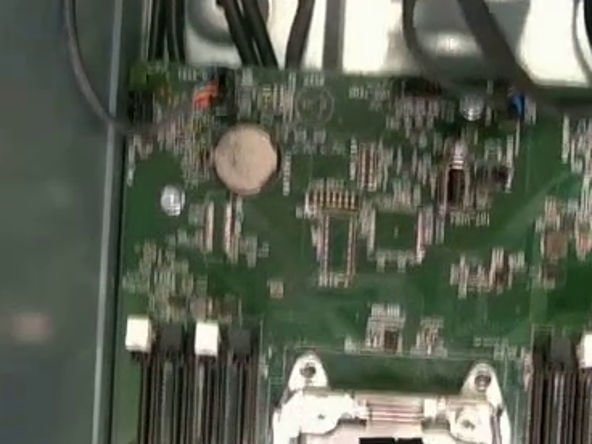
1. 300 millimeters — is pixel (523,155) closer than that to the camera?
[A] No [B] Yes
B
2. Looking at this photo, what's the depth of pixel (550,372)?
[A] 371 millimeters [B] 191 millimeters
B
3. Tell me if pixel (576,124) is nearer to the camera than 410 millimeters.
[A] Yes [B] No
A
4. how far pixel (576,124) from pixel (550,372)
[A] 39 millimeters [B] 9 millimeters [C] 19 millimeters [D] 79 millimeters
D
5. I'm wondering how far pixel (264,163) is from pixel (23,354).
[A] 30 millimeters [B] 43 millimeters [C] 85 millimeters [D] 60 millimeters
C
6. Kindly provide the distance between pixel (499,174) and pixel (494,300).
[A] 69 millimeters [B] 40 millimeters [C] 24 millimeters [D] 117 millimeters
B
